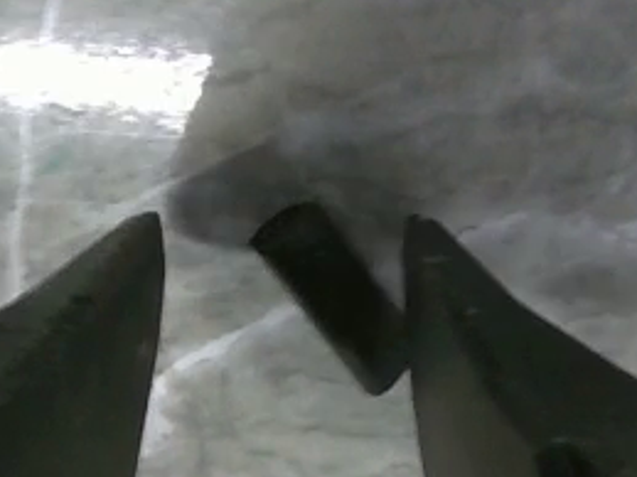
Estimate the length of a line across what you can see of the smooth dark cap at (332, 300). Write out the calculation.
Real size ≈ 1.2 cm
Endpoints: (310, 319), (369, 271)
Size in the image = √((369 - 310)² + (319 - 271)²) = 76 px
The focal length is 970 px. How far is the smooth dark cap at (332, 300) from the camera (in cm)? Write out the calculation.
Distance from the camera = focal length × real size / size in the image = 970 × 1.2 / 76 = 15.3 cm
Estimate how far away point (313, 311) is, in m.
0.15
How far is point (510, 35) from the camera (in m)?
0.13
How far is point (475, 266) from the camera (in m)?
0.12
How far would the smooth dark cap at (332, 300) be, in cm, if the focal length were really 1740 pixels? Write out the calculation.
Distance from the camera = focal length × real size / size in the image = 1740 × 1.2 / 76 = 27.5 cm
